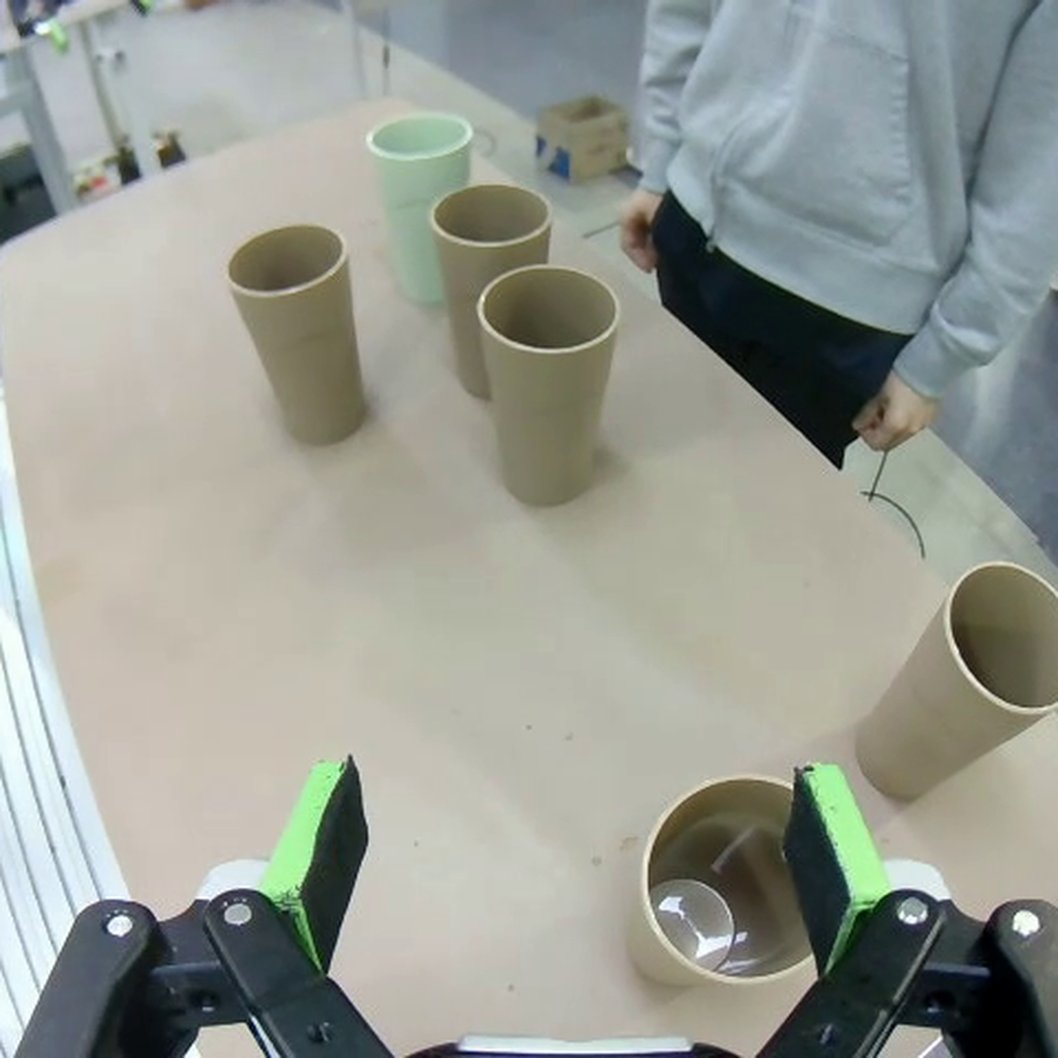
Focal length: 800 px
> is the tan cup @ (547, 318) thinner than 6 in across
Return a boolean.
true
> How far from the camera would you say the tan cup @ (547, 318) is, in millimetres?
531 mm
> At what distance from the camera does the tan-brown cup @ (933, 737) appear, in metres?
0.389 m
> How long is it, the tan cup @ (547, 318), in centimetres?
17.0 cm
